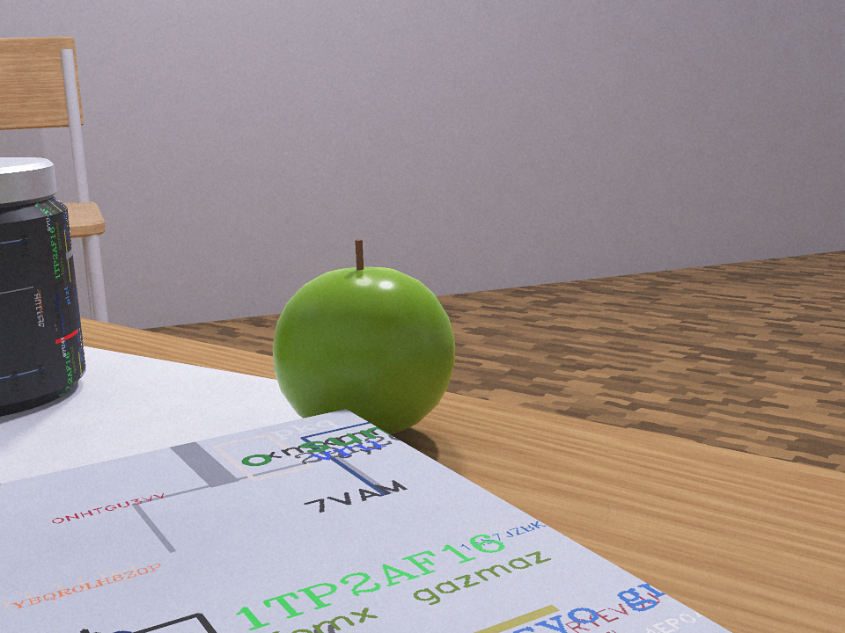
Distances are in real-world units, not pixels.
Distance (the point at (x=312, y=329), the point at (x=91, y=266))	1916 mm
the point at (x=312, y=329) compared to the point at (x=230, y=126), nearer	the point at (x=312, y=329)
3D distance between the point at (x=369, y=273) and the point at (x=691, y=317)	2801 mm
